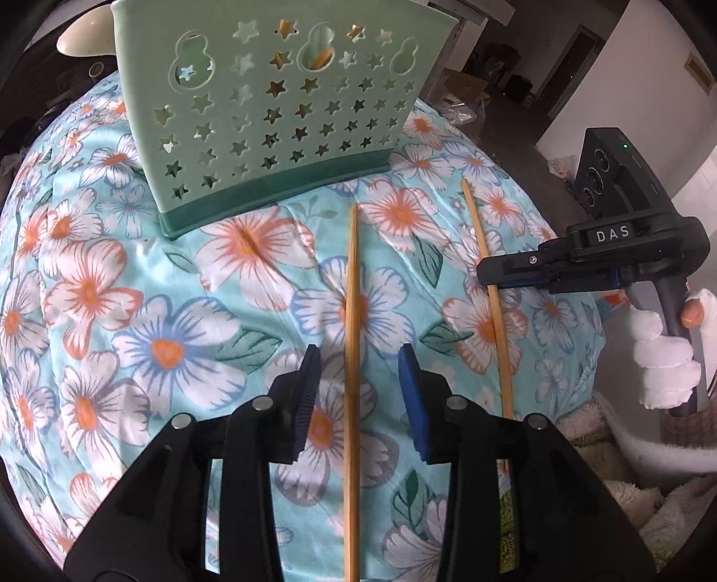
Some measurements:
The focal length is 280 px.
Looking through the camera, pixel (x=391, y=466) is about 108 mm away.
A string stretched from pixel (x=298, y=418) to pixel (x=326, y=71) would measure 153 mm.
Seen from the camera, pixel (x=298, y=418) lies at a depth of 76 mm.
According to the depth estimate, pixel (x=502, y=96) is 2922 mm from the camera.
